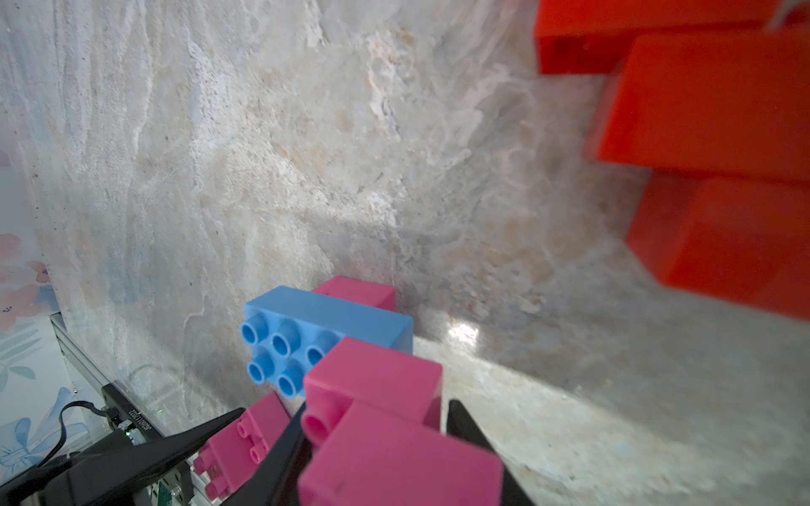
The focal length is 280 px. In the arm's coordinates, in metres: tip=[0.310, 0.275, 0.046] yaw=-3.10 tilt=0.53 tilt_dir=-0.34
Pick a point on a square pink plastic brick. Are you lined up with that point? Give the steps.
Square pink plastic brick: pixel (361, 292)
Spot straight below the gripper: (426, 360)
Gap right in the image ≈ -0.028 m
Gap up in the image ≈ 0.027 m
Image right, in the arm's axes = (cos(yaw), sin(yaw)) = (cos(-3.10), sin(-3.10)) = (-0.999, -0.042)
Image up, in the arm's axes = (-sin(yaw), cos(yaw)) = (0.042, -0.999)
Move = gap right × image right + gap up × image up = -0.028 × (-0.999, -0.042) + 0.027 × (0.042, -0.999) = (0.029, -0.026) m
Goal = tip + move = (0.310, 0.275) + (0.029, -0.026) = (0.339, 0.249) m
Distance to move = √(0.029² + (-0.026)²) = 0.039 m
Lined up (within 0.02 m)? 0.039 ≥ 0.02, so no
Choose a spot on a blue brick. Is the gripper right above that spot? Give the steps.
Blue brick: pixel (296, 322)
Spot straight below the gripper: (426, 360)
Gap right in the image ≈ -0.032 m
Gap up in the image ≈ 0.027 m
Image right, in the arm's axes = (cos(yaw), sin(yaw)) = (cos(-3.10), sin(-3.10)) = (-0.999, -0.042)
Image up, in the arm's axes = (-sin(yaw), cos(yaw)) = (0.042, -0.999)
Move = gap right × image right + gap up × image up = -0.032 × (-0.999, -0.042) + 0.027 × (0.042, -0.999) = (0.033, -0.026) m
Goal = tip + move = (0.310, 0.275) + (0.033, -0.026) = (0.343, 0.249) m
Distance to move = √(0.033² + (-0.026)²) = 0.042 m
Lined up (within 0.02 m)? 0.042 ≥ 0.02, so no
